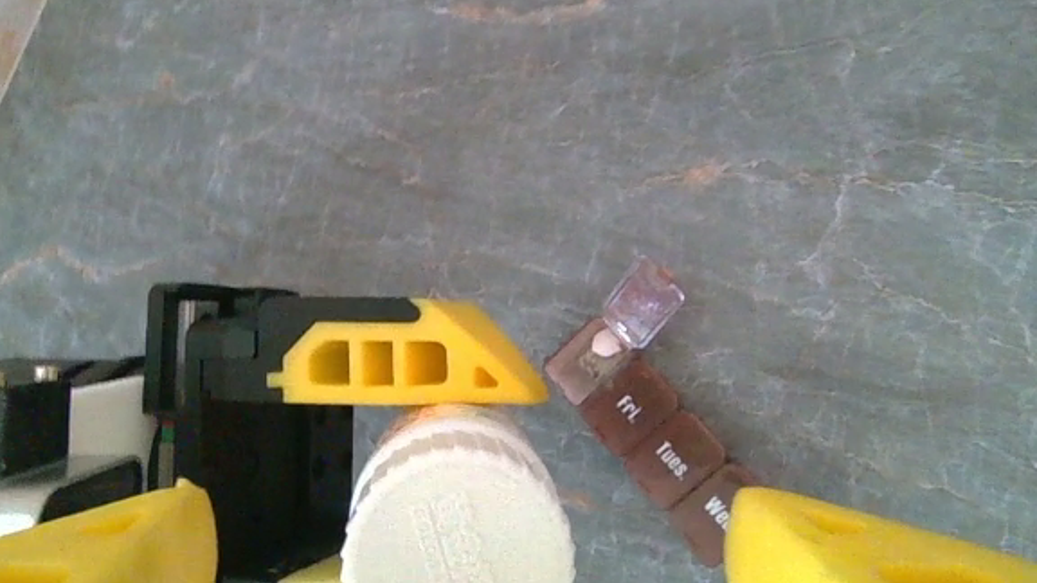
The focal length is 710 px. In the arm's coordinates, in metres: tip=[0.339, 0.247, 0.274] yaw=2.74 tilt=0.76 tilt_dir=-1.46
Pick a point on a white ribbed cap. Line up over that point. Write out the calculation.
White ribbed cap: pixel (458, 546)
Where the gripper would land: (546, 492)
Offset right in the image ≈ -0.014 m
Offset up in the image ≈ -0.009 m
Image right, in the arm's axes = (cos(yaw), sin(yaw)) = (cos(2.74), sin(2.74)) = (-0.920, 0.391)
Image up, in the arm's axes = (-sin(yaw), cos(yaw)) = (-0.391, -0.920)
Move = offset right × image right + offset up × image up = -0.014 × (-0.920, 0.391) + (-0.009) × (-0.391, -0.920) = (0.016, 0.003) m
New position = tip + move = (0.339, 0.247) + (0.016, 0.003) = (0.355, 0.250) m
Distance to move = √(0.016² + 0.003²) = 0.016 m
Lined up to begin with (within 0.02 m)? 0.016 < 0.02, so yes
